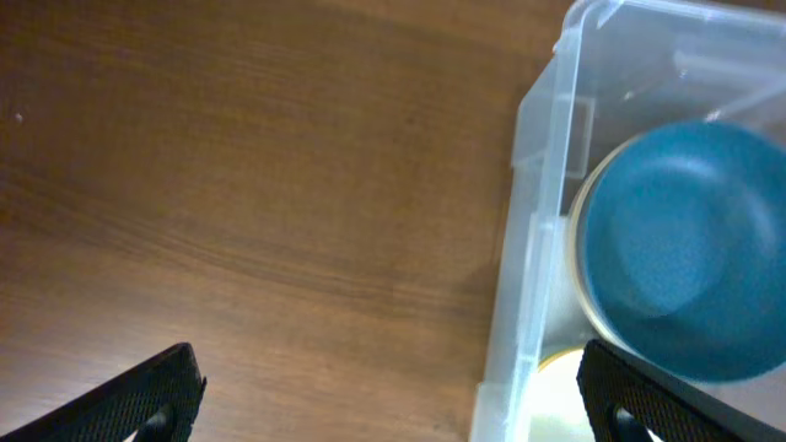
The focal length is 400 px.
(1) Would the gripper have to move left or right to meet the round blue bowl seen at x=680, y=237?
Solution: I'm going with right.
(2) how far till the fingertips are even with the round blue bowl seen at x=680, y=237
Solution: Roughly 244mm ahead of the tips.
